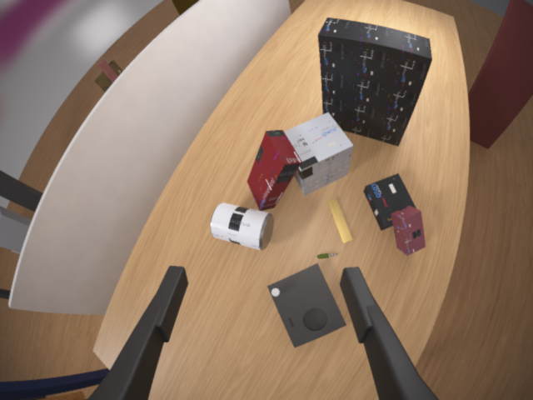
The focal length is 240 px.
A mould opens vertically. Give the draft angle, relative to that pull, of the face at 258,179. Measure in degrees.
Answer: roughly 31°
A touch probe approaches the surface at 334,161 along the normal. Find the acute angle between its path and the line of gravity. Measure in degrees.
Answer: roughly 90°
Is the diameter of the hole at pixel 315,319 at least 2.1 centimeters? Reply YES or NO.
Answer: YES
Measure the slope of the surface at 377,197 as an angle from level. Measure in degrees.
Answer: roughly 1°
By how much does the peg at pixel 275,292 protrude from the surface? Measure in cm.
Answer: roughly 2.2 centimeters
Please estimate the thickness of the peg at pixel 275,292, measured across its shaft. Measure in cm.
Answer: roughly 1.5 centimeters
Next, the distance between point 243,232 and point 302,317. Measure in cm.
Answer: roughly 19.3 centimeters
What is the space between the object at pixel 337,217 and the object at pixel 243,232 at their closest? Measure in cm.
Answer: roughly 11.7 centimeters
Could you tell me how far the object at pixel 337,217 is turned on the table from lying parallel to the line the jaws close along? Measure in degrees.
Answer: roughly 74°
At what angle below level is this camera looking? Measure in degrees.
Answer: roughly 66°
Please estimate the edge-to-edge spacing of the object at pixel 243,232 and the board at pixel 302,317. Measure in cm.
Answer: roughly 6.7 centimeters
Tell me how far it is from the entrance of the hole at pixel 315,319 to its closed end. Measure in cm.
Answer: roughly 1.5 centimeters
